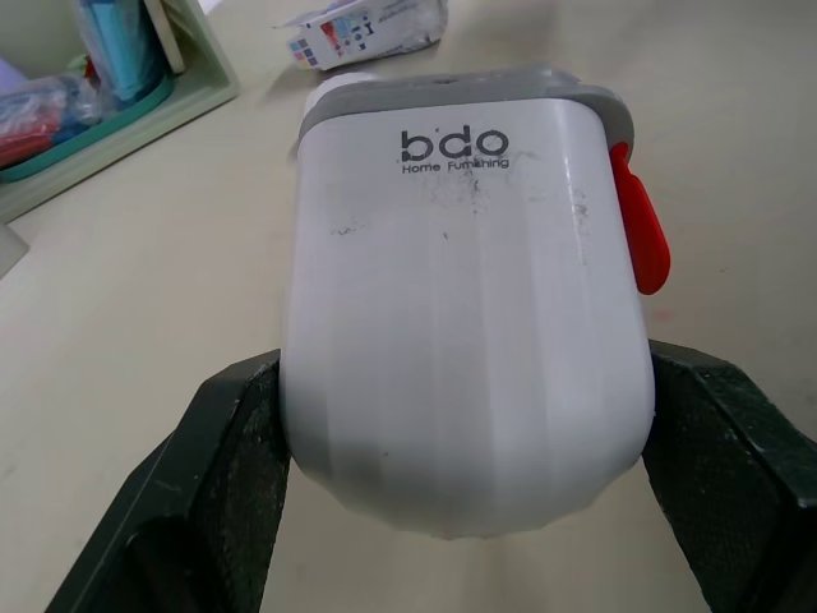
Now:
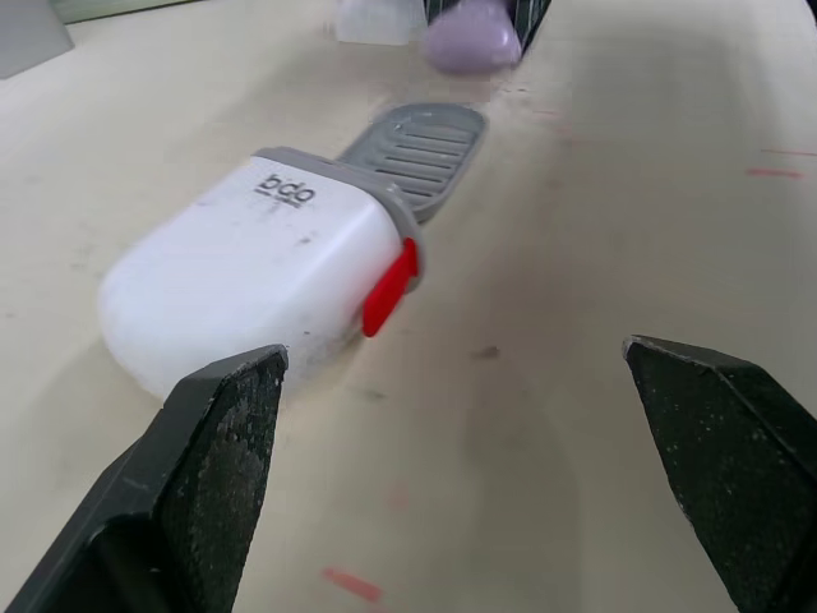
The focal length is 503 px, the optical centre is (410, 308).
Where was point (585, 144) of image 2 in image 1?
[681, 238]
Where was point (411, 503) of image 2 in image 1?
out of view
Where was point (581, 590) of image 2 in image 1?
out of view
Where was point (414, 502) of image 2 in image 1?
out of view
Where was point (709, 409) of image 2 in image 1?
on the gripper
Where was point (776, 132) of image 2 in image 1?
out of view
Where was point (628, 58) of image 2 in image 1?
[664, 82]
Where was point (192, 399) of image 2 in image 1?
on the gripper
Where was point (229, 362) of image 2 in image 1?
on the gripper
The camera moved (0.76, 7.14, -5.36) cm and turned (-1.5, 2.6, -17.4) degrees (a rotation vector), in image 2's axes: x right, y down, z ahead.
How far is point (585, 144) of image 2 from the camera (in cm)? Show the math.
Match in image 1: (681, 238)
Lens distortion: small
With the camera's turn undone = (681, 238) rotated by (1.5, -2.6, 17.4) degrees = (663, 306)
Disparity in y = 306 - 144 = 162 px
Pixels from centre = 306 - 308 = -2 px
Depth = (focal length * move down - pixels from centre * move ahead) / disparity = (503 * 7.14 - (-2) * (-5.36)) / 162 = (3591.42 - 10.72) / 162 = 3580.7 / 162 = 22.1 cm
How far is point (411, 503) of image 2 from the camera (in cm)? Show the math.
Match in image 1: out of view, so can't triangulate
Estimated depth ≈ 11.5 cm
